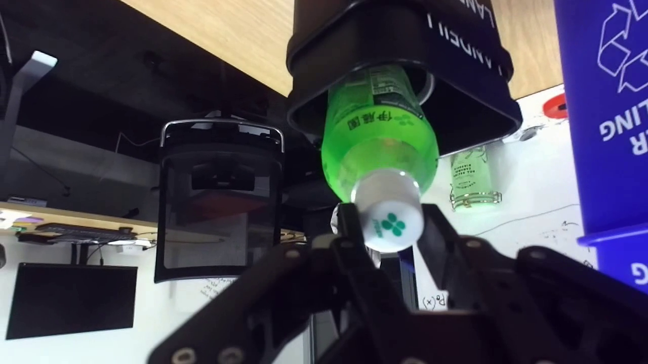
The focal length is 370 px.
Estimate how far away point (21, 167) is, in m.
2.09
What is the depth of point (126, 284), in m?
2.09
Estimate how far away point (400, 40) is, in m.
0.22
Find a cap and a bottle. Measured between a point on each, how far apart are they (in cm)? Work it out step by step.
Cap: at (386, 195), depth ≈ 15.5 cm
Bottle: at (378, 143), depth ≈ 18.0 cm
Difference in the image plane ≈ 2.5 cm
Depth difference = 18.0 − 15.5 = 2.5 cm
Total distance = √(difference in the image plane² + depth difference²) = √(2.5² + 2.5²) = 3.5 cm
